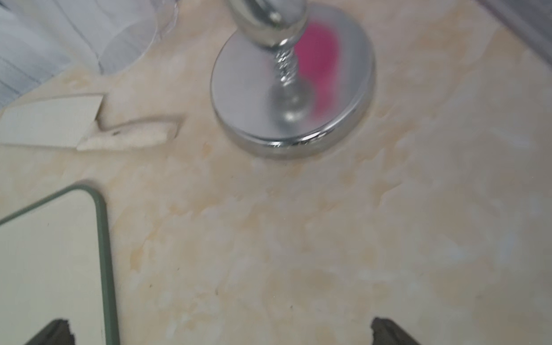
[INFO] distance from camera to the point at x=279, y=115: 25.3 centimeters
[INFO] the point at x=533, y=81 camera depth: 25.4 centimeters
[INFO] distance from camera to the point at x=501, y=254: 22.2 centimeters
[INFO] the point at x=81, y=156 depth: 30.1 centimeters
[INFO] camera depth of the point at x=421, y=113: 25.9 centimeters
[INFO] the point at x=478, y=72 camera range: 26.3 centimeters
